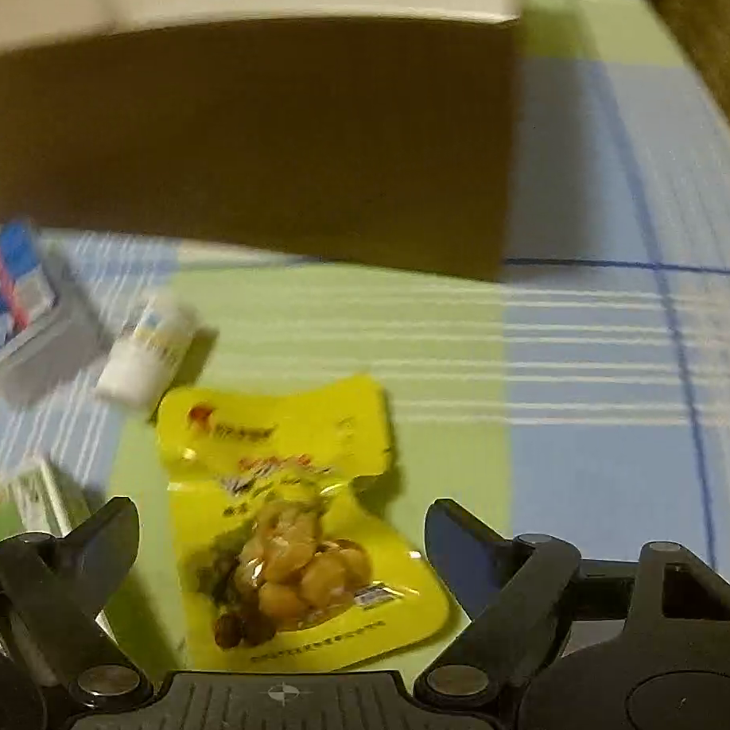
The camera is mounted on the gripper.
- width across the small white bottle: 2.6 cm
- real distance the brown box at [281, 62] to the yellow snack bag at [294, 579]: 16.0 cm
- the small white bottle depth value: 22.1 cm
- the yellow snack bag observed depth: 17.0 cm
